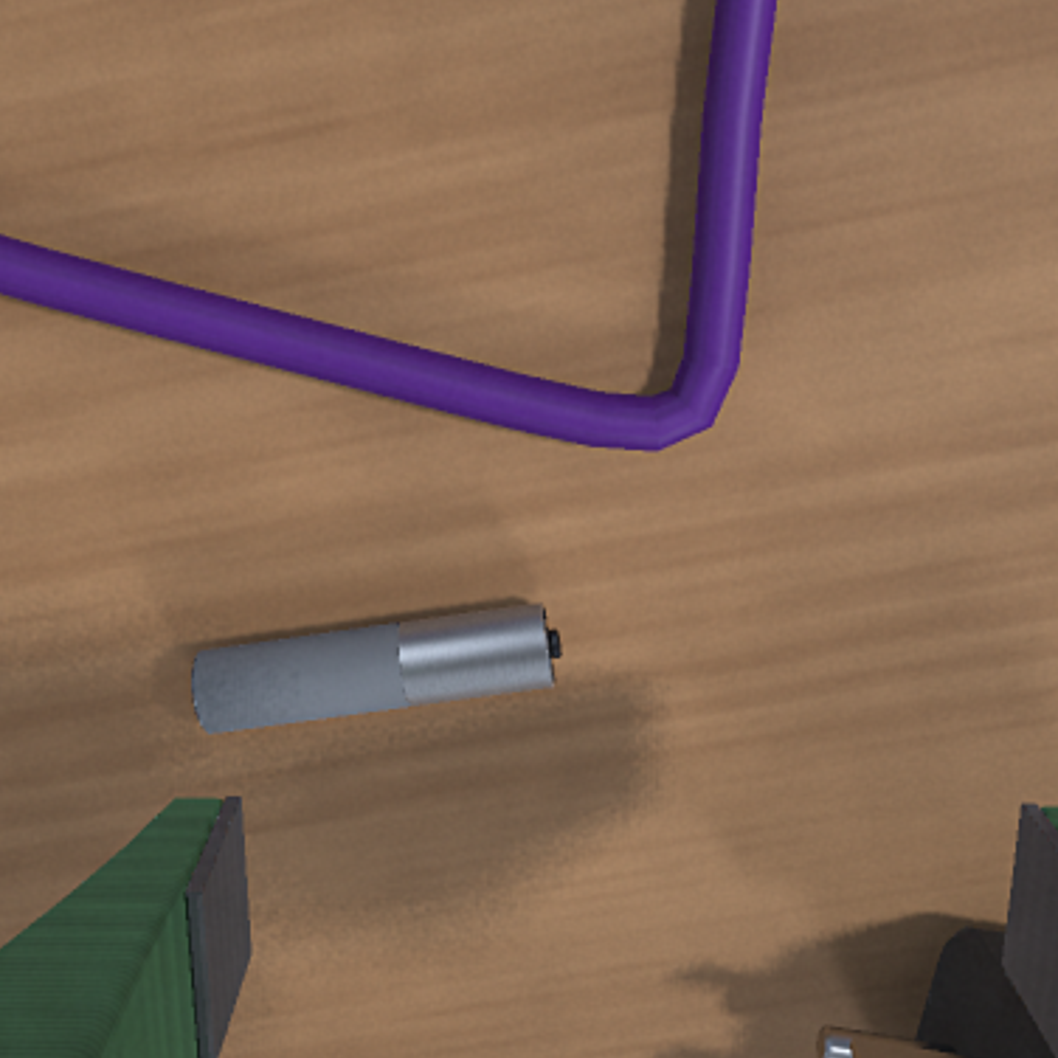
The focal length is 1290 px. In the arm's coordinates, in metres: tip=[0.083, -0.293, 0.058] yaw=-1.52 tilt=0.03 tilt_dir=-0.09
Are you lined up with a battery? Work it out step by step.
Battery: at (375, 668)
Spot straight below the gripper: (593, 680)
Gap right in the picture: about -0.027 m
Gap up in the picture: about 0.005 m
Picture right, in the arm's axes = (cos(yaw), sin(yaw)) = (cos(-1.52), sin(-1.52)) = (0.051, -0.999)
Picture up, in the arm's axes = (-sin(yaw), cos(yaw)) = (0.999, 0.051)
Move = gap right * picture right + gap up * picture up = -0.027 * (0.051, -0.999) + 0.005 * (0.999, 0.051) = (0.004, 0.027) m
Target = tip + move = (0.083, -0.293) + (0.004, 0.027) = (0.087, -0.266) m
Distance to move = sqrt(0.004^2 + 0.027^2) = 0.027 m
Lined up (within 0.02 m)? 0.027 >= 0.02, so no
